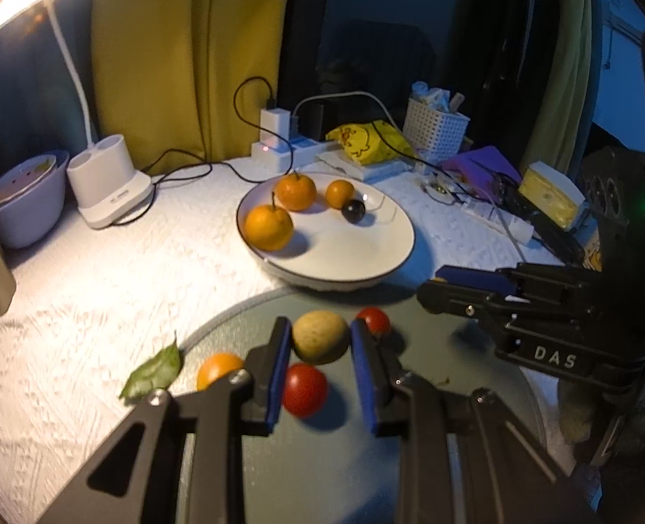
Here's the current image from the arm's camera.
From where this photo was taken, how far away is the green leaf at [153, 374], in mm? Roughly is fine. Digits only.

148

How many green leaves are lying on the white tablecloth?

There is one green leaf on the tablecloth.

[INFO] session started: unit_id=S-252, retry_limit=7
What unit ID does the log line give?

The unit ID is S-252.

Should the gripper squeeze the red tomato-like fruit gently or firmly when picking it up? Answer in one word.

Gently

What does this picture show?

A gripper holds a small round fruit above a round board on a table with a white cloth, with other fruits, a leaf, a plate and some cables around it.

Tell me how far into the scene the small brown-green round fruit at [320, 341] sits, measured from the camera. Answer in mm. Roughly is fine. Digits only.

108

